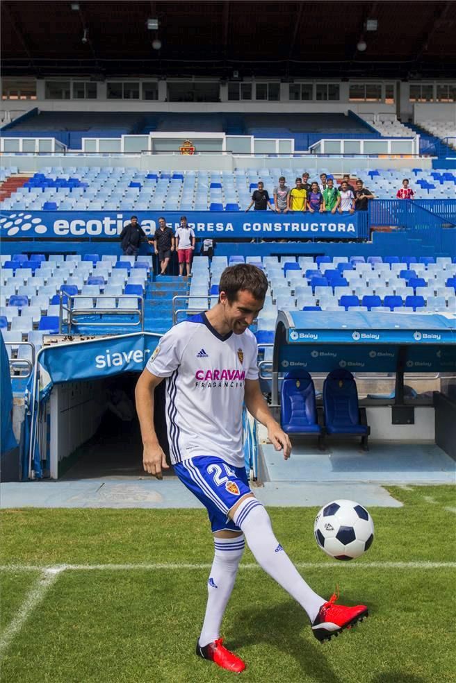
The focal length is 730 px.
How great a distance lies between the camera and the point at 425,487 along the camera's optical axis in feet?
33.0

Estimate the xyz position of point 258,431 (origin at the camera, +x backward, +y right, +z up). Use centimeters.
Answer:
(-1215, 51, -150)

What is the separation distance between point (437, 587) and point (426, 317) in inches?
285

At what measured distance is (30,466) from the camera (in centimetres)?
1191

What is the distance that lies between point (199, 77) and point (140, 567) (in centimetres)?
4817

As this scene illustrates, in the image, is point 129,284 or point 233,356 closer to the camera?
point 233,356

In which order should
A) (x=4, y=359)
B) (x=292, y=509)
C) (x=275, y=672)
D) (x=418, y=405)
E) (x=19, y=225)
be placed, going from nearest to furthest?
(x=275, y=672), (x=292, y=509), (x=4, y=359), (x=418, y=405), (x=19, y=225)

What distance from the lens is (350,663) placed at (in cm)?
411

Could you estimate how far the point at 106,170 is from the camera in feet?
101

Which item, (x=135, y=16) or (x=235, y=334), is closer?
(x=235, y=334)

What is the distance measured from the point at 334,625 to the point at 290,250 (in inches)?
725

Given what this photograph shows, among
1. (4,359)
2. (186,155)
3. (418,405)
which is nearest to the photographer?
(4,359)

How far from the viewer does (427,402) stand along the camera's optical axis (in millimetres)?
13266

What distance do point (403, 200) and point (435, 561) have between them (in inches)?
686

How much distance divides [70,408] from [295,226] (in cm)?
998

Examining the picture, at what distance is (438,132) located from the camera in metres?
45.8

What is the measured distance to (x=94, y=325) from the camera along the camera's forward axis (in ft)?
52.0

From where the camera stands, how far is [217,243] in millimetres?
21844

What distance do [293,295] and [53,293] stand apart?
19.1 ft

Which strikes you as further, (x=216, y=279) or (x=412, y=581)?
(x=216, y=279)

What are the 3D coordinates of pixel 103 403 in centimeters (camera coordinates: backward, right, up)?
(-1955, -334, -166)

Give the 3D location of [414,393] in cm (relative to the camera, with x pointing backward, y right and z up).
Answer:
(-1425, 364, -101)

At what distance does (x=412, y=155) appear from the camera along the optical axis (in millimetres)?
31844
